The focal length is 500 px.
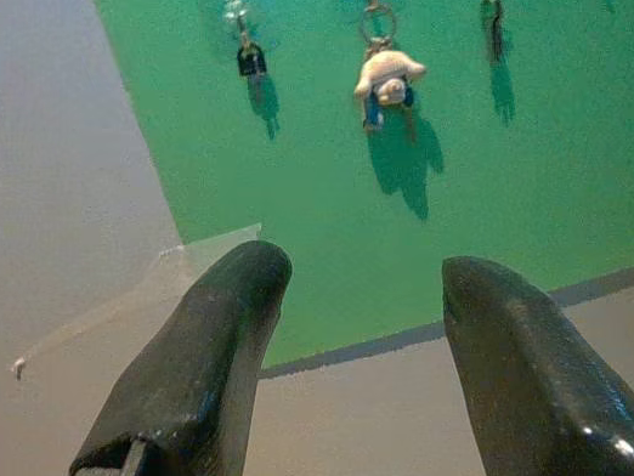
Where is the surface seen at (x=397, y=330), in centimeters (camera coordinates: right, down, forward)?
(7.1, 8.2, 43.9)

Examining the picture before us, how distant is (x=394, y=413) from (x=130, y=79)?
0.373 metres

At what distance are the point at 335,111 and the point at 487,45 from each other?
11.7cm

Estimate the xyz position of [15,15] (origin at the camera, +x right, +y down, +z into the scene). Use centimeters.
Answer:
(-19.2, -14.2, 31.0)

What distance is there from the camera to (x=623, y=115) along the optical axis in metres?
0.387

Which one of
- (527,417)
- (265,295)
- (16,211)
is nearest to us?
(527,417)

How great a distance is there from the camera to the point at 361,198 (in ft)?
1.246

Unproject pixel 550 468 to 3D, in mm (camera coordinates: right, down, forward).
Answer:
(29, 29, 63)

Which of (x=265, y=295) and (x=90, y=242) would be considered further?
(x=90, y=242)

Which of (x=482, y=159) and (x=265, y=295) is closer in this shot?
(x=265, y=295)

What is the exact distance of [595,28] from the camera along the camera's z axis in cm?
35.5

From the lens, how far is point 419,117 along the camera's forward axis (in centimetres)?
36.0

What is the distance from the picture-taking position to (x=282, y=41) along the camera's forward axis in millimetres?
327

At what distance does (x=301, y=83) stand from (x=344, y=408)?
30.1cm

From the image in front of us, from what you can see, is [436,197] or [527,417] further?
[436,197]

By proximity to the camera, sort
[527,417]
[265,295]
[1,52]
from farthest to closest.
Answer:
1. [1,52]
2. [265,295]
3. [527,417]

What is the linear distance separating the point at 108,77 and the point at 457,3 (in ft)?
0.791

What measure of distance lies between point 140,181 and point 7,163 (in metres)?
0.091

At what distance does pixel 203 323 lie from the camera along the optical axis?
0.071 meters

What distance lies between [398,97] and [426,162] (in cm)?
6.3

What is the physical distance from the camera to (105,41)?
0.319m

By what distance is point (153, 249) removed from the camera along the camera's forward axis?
381mm

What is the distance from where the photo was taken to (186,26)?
0.317 meters
